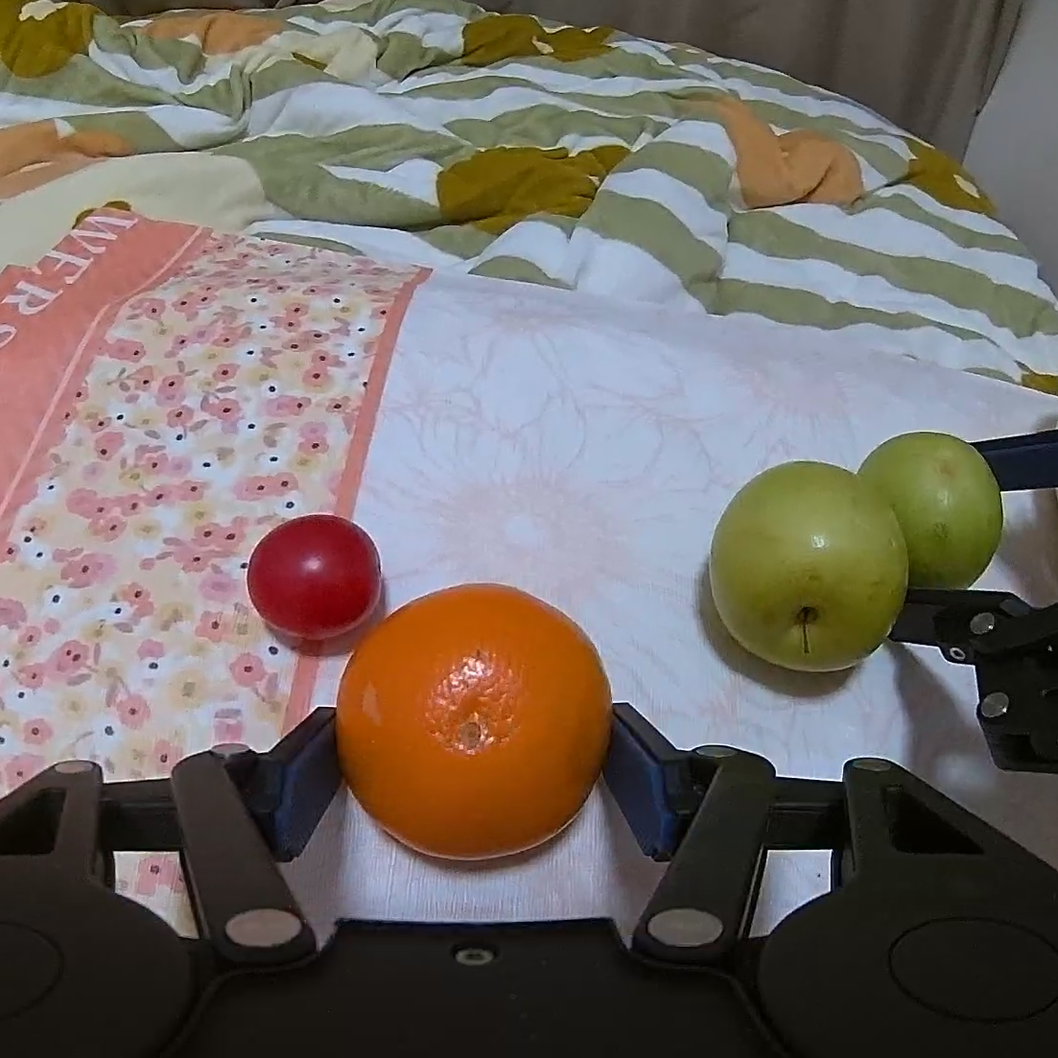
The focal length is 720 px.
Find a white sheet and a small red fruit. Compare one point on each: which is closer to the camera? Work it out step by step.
White sheet: pixel (620, 430), depth: about 22.7 cm
Small red fruit: pixel (315, 576), depth: about 16.7 cm
Comparison: 16.7 < 22.7
Closer to the camera: small red fruit
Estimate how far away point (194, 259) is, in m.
0.282
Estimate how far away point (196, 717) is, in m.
0.169
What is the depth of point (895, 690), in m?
0.186
